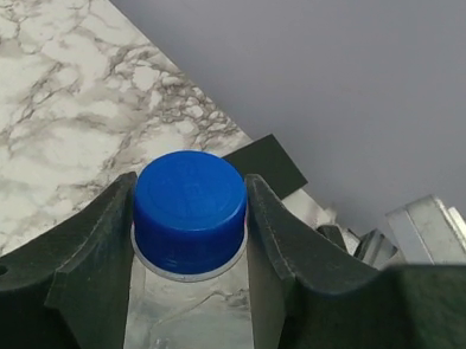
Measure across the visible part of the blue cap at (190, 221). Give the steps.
Actual span ≈ 3.3 cm
Endpoints: (190, 152), (190, 273)
Span in the image = 273 - 152 = 121 px
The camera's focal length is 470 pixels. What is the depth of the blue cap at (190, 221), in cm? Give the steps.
Distance = focal length * actual span / span in the image = 470 * 3.3 / 121 = 12.8 cm
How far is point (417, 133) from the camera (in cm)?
66.3
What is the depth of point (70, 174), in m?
0.578
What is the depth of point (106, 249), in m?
0.097
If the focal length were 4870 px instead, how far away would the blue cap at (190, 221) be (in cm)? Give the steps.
Distance = focal length * actual span / span in the image = 4870 * 3.3 / 121 = 132.8 cm
